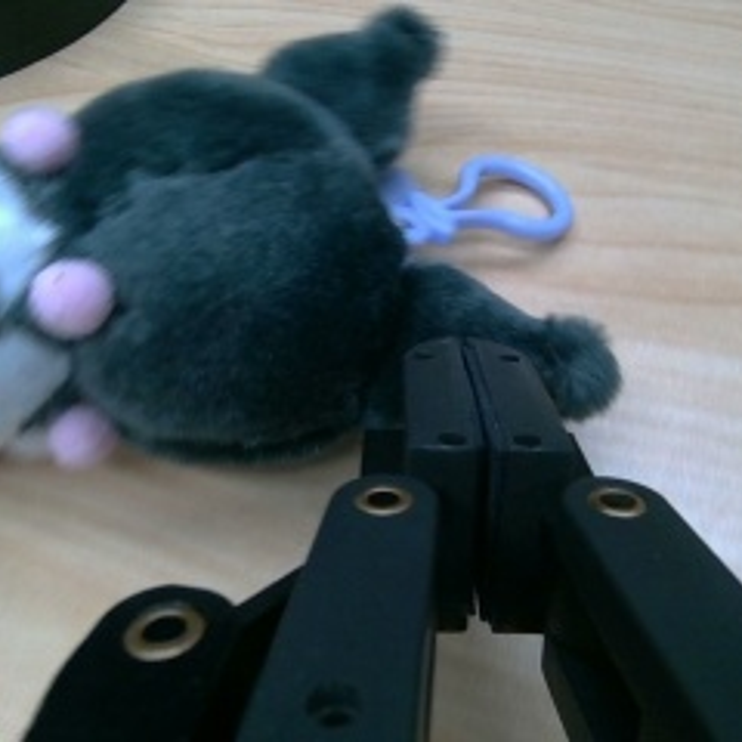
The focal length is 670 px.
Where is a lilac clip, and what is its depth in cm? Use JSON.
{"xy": [431, 217], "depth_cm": 15.1}
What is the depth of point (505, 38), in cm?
19.4
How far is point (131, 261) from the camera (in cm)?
9.5
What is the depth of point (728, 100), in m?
0.181
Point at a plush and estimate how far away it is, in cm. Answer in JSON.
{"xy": [211, 301], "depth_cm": 9.7}
